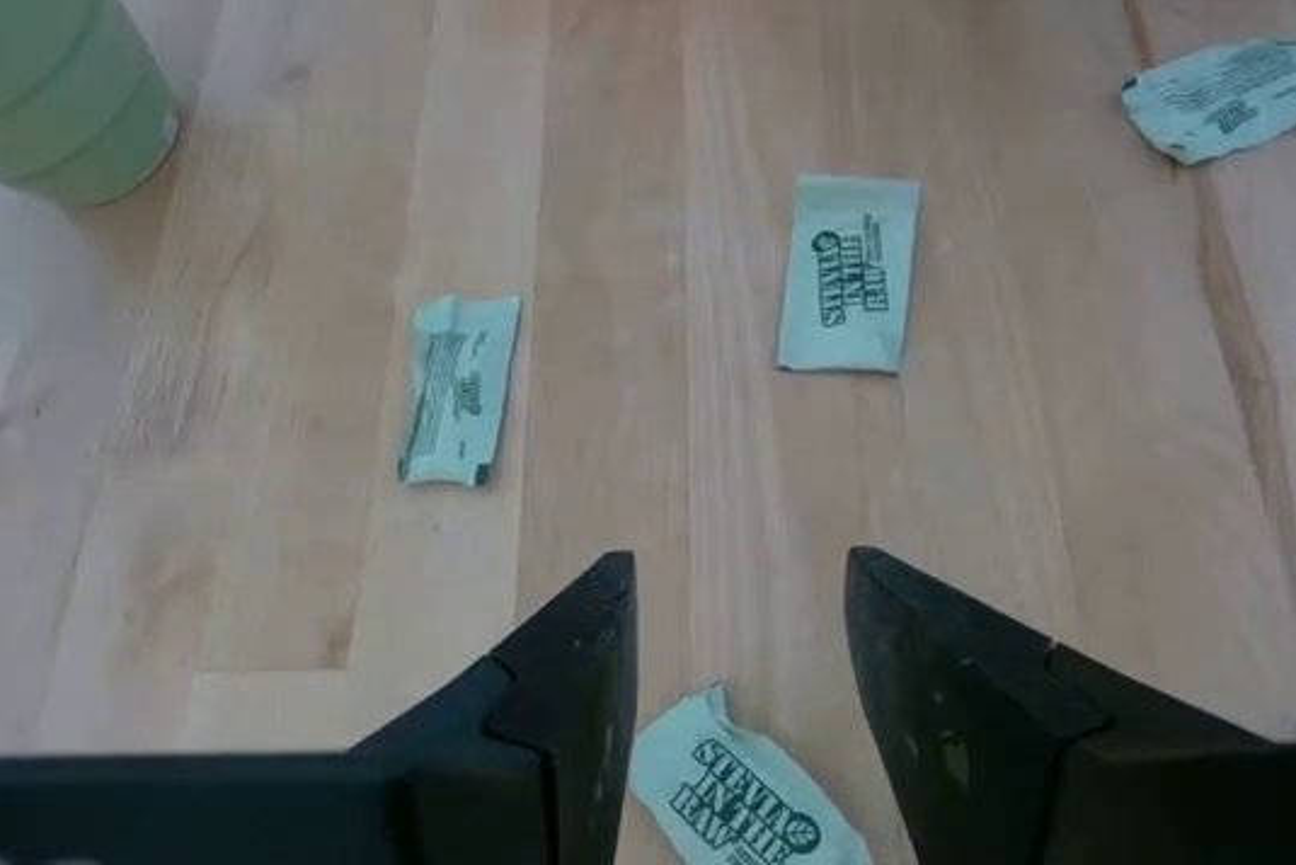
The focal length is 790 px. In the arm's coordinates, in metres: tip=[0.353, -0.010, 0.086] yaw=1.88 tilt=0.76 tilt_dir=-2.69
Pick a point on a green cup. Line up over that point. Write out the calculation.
Green cup: at (23, 88)
Spot straight below the gripper: (756, 657)
Error right in the picture ≈ -0.209 m
Error up in the picture ≈ 0.163 m
Picture right, in the arm's axes = (cos(yaw), sin(yaw)) = (cos(1.88), sin(1.88)) = (-0.304, 0.953)
Picture up, in the arm's axes = (-sin(yaw), cos(yaw)) = (-0.953, -0.304)
Move = error right × picture right + error up × picture up = -0.209 × (-0.304, 0.953) + 0.163 × (-0.953, -0.304) = (-0.092, -0.249) m
New position = tip + move = (0.353, -0.010) + (-0.092, -0.249) = (0.261, -0.259) m
Distance to move = √((-0.092)² + (-0.249)²) = 0.265 m
Already lined up (within 0.02 m)? 0.265 ≥ 0.02, so no
